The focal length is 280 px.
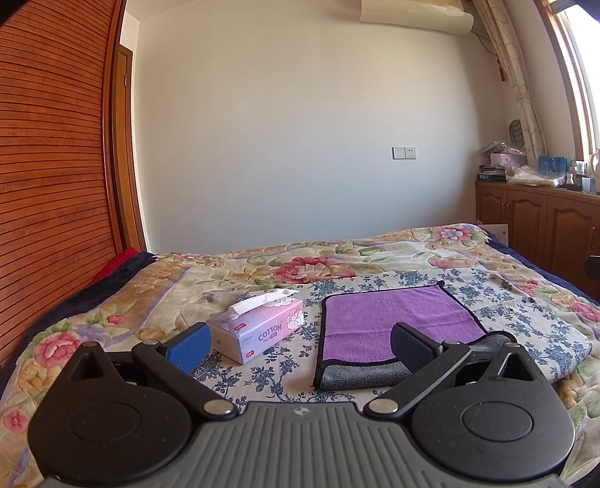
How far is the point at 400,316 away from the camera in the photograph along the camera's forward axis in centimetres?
48.8

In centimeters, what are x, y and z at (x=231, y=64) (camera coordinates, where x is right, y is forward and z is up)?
(-49.4, 152.7, 134.4)

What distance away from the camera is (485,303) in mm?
488

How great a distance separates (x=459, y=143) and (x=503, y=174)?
16.34 inches

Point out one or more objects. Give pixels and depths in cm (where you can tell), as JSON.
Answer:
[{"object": "floral bedspread", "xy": [113, 308], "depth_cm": 58.5}, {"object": "pink tissue box", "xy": [259, 330], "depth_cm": 41.7}, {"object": "blue-flowered cloth", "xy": [525, 319], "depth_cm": 39.3}, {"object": "slatted wooden wall", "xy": [49, 169]}, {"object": "purple towel", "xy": [390, 315]}]

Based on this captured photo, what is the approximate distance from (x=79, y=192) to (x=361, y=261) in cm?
97.7

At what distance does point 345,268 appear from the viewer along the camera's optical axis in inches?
34.12

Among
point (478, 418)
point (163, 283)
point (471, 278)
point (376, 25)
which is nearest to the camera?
point (478, 418)

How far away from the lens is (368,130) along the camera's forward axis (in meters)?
1.666

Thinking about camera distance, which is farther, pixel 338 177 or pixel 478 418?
pixel 338 177

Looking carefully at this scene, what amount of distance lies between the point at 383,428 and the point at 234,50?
7.000 feet

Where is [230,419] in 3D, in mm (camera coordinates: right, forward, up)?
(-17, 56, -37)

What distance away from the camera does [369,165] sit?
1730 millimetres

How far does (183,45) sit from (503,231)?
2569mm

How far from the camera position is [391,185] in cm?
176.3

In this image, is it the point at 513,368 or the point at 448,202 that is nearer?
the point at 513,368

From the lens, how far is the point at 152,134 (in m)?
1.654

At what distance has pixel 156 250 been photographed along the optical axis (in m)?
1.903
